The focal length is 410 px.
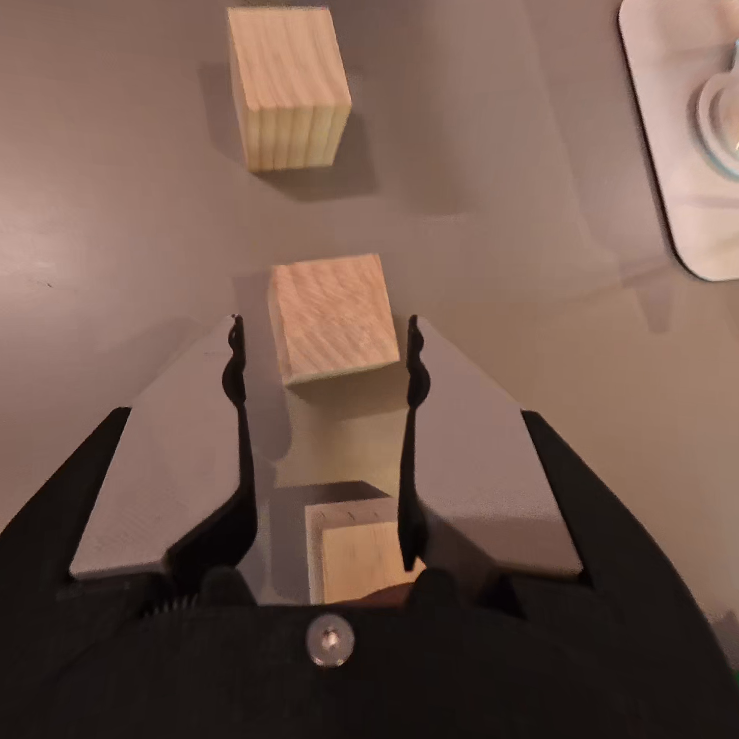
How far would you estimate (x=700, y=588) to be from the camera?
28.2 cm

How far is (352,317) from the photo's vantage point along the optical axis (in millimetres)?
184

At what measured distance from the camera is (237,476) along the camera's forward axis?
0.074 meters

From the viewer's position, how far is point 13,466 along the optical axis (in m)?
0.179

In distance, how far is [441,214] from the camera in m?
0.261

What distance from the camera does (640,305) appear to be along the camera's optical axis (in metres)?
0.296

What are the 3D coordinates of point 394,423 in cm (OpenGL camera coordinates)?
(1.3, -3.0, -23.7)

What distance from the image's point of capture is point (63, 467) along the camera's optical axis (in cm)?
7.2

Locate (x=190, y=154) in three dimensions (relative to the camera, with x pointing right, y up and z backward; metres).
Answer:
(-0.102, 0.122, -0.219)

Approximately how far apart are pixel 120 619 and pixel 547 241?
29.7 cm

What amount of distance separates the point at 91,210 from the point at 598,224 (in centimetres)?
31.5

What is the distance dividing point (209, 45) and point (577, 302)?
27.8cm

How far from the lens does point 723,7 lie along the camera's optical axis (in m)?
0.347

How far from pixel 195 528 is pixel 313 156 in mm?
221

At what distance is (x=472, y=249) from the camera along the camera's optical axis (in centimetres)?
26.4

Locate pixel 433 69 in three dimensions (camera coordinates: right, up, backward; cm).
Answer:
(4.1, 19.8, -27.0)

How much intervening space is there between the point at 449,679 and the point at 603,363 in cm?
27.5

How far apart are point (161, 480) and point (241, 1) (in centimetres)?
29.8
